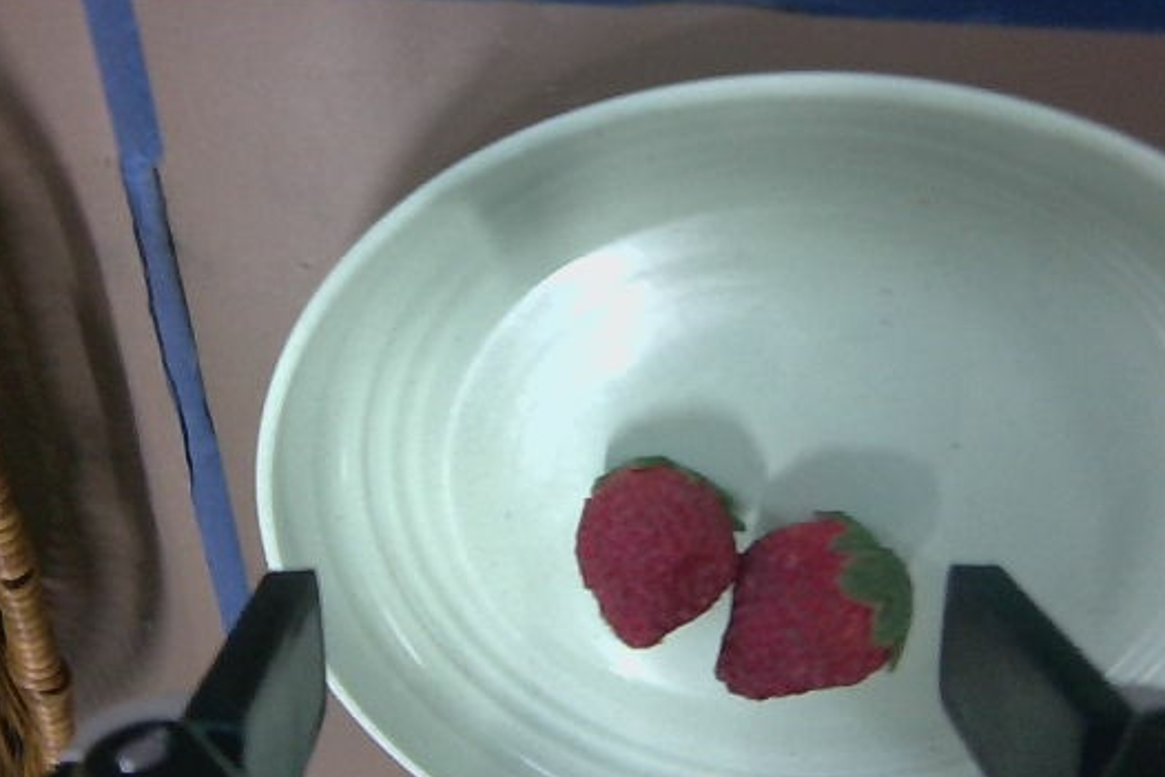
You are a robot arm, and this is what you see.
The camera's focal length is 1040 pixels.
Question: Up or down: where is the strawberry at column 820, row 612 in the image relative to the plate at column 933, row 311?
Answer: Down

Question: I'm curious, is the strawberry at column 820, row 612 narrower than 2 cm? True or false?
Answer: False

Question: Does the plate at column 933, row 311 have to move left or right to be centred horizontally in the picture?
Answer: Left

